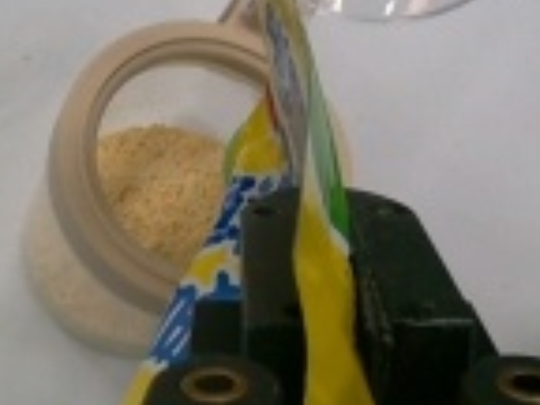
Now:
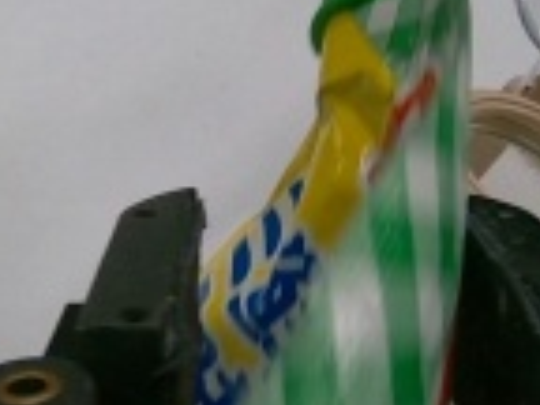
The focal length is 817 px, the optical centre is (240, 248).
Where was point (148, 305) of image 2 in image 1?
on the gripper
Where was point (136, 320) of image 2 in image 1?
on the gripper
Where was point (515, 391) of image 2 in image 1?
on the gripper
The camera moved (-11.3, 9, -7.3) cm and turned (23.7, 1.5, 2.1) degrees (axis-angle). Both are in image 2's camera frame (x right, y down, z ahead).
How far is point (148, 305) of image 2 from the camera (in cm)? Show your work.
Same point in image 1: it moves with the camera, so can't triangulate
Depth ≈ 8.2 cm
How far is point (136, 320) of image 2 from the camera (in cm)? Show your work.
Same point in image 1: it moves with the camera, so can't triangulate
Depth ≈ 8.1 cm
